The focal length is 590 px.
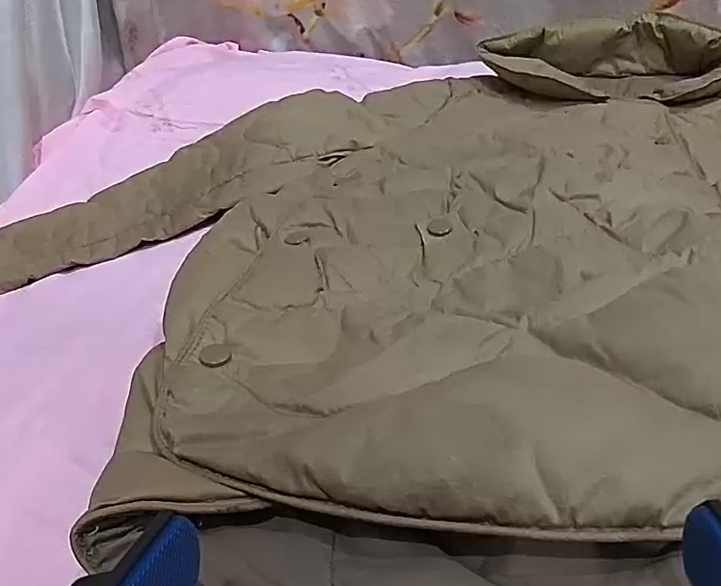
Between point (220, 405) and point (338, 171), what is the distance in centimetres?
23.6

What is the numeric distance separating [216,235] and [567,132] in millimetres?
260

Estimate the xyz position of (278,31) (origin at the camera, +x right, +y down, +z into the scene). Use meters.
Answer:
(-0.122, -0.365, 0.772)

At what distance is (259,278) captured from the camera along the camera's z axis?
27.1 cm

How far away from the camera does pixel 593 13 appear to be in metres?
0.63

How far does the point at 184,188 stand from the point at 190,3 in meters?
0.48

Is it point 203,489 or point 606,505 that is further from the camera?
point 203,489

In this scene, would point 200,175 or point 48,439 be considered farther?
point 200,175

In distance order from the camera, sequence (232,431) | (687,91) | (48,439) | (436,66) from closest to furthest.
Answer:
(232,431), (48,439), (687,91), (436,66)

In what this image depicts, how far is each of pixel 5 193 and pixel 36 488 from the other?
1.588 ft

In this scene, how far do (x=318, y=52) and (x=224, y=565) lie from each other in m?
0.75

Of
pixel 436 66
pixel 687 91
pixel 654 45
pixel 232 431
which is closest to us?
pixel 232 431

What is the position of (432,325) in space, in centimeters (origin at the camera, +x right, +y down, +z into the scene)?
(2.6, 1.2, 21.4)

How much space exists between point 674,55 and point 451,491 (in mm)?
541

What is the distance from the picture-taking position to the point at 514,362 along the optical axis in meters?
0.18

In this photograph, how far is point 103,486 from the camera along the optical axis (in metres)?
0.17

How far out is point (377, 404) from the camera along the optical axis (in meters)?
0.17

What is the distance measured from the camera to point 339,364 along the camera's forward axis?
8.00 inches

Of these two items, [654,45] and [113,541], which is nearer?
[113,541]

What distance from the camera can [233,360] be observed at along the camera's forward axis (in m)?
0.22

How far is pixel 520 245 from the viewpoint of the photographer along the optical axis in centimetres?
27.0

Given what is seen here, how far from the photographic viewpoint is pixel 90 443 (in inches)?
9.32

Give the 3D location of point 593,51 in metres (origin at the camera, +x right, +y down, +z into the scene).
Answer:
(0.225, -0.246, 0.527)
